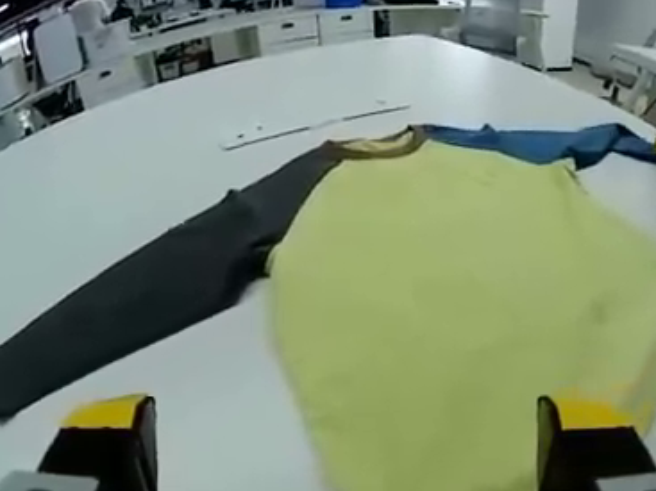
What's the distance to the spot at pixel x=431, y=131 from the camera position? Use cm.
=> Its depth is about 46.3cm.
What's the distance to the spot at pixel x=499, y=282 from the camera position? Use cm.
=> Its depth is about 25.9cm.
What's the distance to the spot at pixel x=231, y=318 from the camera position? Use cm.
=> Its depth is about 26.4cm.
